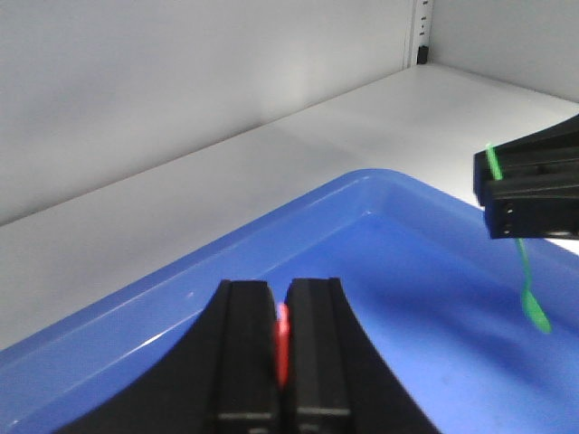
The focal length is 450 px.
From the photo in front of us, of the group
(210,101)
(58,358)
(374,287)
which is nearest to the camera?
(58,358)

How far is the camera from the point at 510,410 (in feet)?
0.72

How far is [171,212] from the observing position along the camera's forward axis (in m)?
0.39

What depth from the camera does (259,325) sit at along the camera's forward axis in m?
0.09

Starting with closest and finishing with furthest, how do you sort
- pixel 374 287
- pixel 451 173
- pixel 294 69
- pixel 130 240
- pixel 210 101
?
pixel 374 287
pixel 130 240
pixel 451 173
pixel 210 101
pixel 294 69

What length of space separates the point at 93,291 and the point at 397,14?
50.0 centimetres

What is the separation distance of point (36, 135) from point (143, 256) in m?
0.15

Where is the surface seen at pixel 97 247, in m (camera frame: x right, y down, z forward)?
(-0.146, 0.041, 0.362)

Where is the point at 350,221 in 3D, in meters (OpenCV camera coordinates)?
(0.057, 0.021, 0.352)

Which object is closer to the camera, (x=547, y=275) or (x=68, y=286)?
(x=547, y=275)

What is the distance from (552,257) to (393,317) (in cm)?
9.9

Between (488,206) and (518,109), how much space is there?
0.38 metres

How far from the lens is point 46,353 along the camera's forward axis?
24.6cm

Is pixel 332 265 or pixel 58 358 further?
pixel 332 265

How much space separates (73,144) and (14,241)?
0.323 feet

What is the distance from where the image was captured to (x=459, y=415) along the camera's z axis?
221 millimetres

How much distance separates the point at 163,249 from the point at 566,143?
27.6 centimetres

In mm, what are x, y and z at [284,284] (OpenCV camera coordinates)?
(4, 60, 303)

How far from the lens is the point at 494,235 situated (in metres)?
0.18

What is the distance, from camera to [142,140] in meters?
0.45

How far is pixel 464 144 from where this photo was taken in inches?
17.64

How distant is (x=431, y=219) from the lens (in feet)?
1.05

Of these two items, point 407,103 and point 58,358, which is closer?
point 58,358
